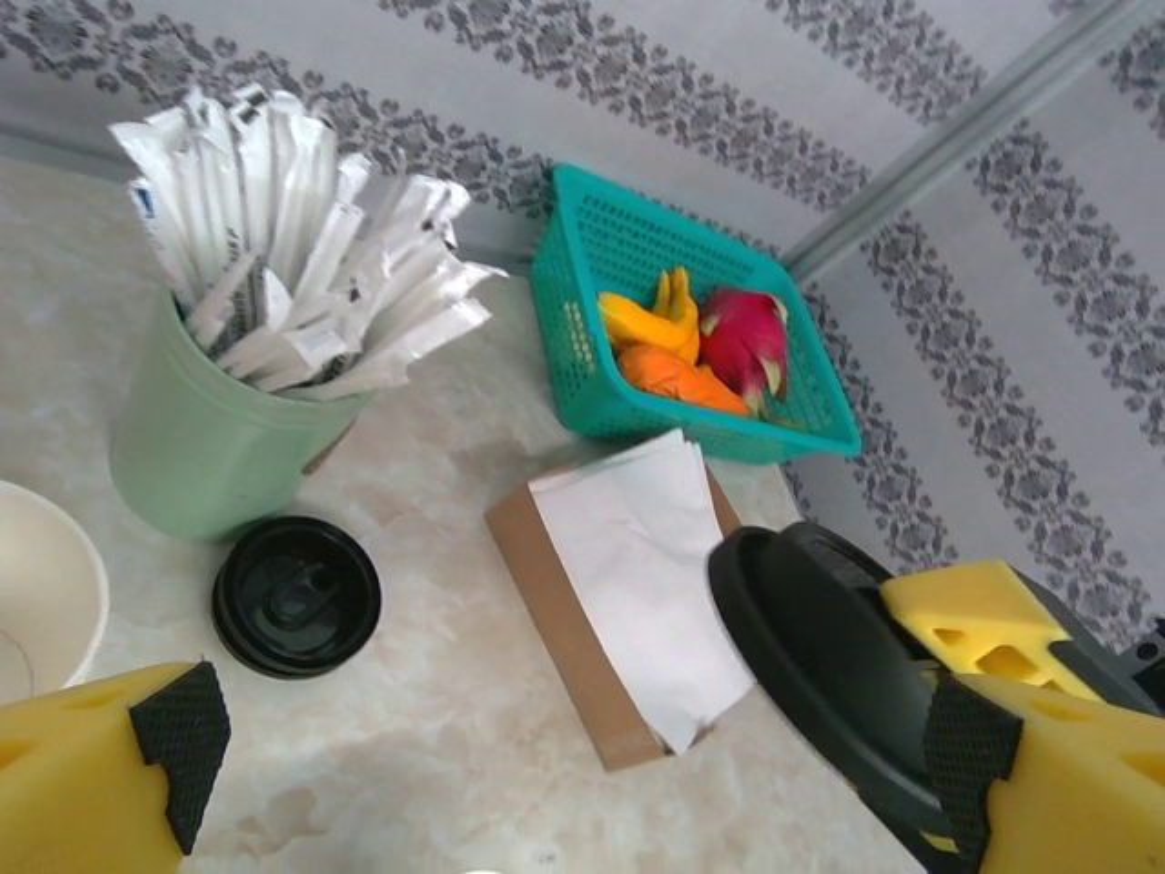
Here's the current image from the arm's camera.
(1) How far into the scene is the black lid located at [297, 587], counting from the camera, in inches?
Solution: 16
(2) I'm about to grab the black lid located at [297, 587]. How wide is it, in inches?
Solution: 3
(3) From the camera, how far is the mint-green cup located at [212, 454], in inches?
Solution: 13
